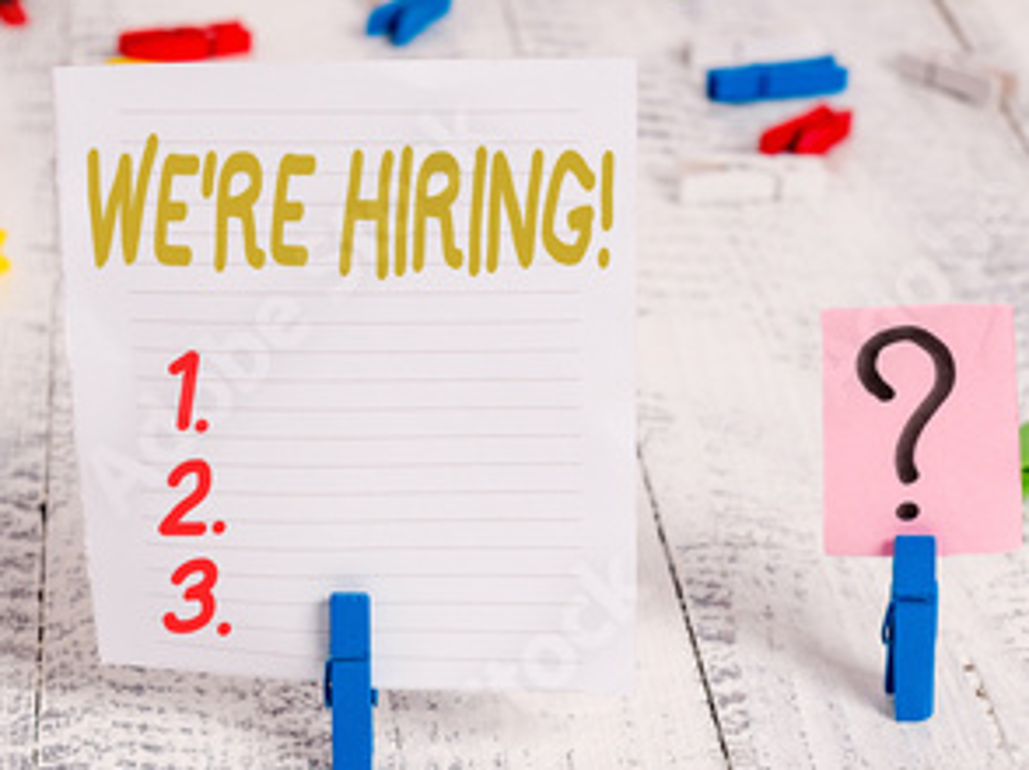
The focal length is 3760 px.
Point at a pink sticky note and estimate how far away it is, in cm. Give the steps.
Pixel: (943, 439)
Edge pixels: (922, 309), (922, 533)
Span in pixels = 533 − 309 = 224 px
Real span ≈ 4.1 cm
Depth = focal length × real span / span in pixels = 3760 × 4.1 / 224 = 68.8 cm
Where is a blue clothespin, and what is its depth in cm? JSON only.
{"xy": [351, 687], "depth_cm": 69.5}
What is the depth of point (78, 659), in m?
0.729
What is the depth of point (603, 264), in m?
0.683
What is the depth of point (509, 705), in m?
0.717
